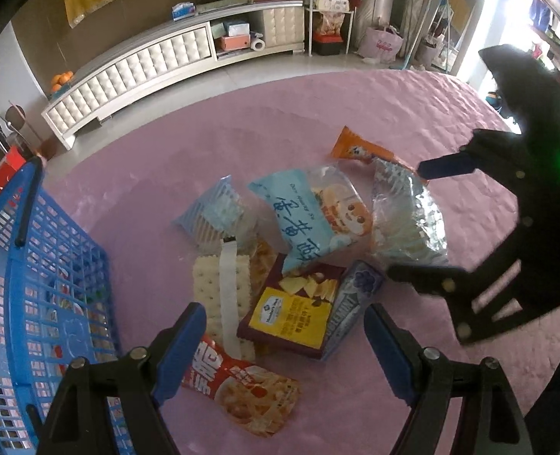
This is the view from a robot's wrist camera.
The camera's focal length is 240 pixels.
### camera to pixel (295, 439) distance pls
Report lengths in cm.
It's about 12.2 cm away.

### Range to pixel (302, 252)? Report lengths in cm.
The depth is 15.3 cm.

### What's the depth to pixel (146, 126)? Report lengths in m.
About 0.291 m from the camera.

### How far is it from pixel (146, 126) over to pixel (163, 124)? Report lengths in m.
Around 0.034 m, point to point.

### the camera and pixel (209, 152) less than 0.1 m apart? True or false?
False.

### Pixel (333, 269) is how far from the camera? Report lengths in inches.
It's about 6.6 in away.

